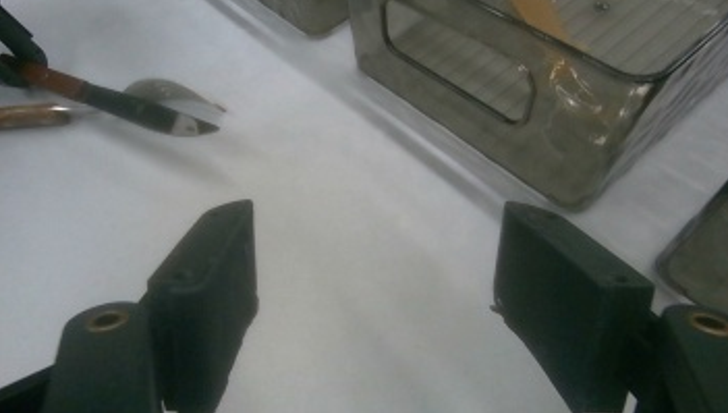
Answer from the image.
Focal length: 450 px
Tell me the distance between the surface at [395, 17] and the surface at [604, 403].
~18.7 centimeters
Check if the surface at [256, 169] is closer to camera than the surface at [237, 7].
yes
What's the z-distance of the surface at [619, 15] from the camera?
Maybe 26.6 centimeters.
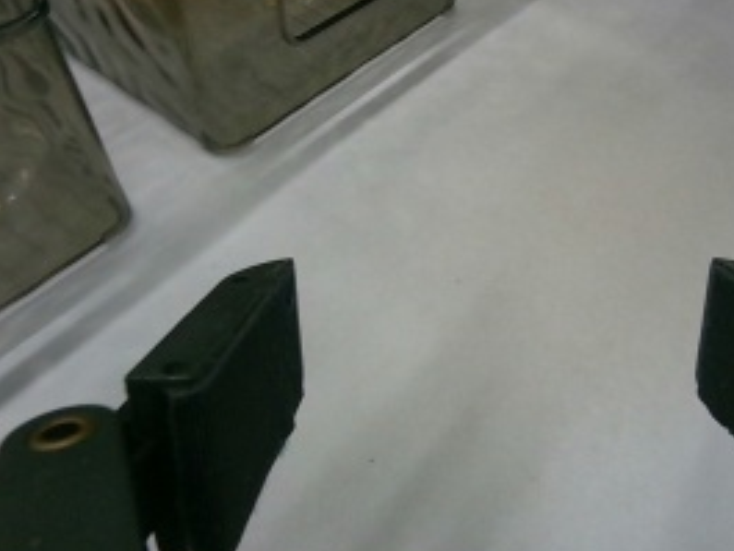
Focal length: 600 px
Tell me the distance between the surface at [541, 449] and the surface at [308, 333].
~7.6 centimeters
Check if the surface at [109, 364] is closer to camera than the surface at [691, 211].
yes
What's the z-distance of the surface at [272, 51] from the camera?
Maybe 21.1 centimeters.
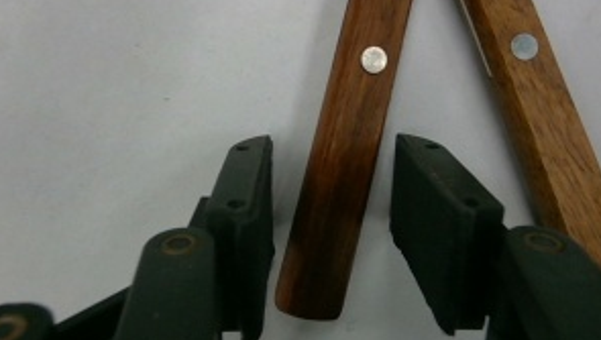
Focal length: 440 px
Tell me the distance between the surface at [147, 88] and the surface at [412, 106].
~6.7 centimeters
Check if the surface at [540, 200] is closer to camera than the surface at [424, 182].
no
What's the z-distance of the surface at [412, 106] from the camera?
Maybe 11.1 centimeters.
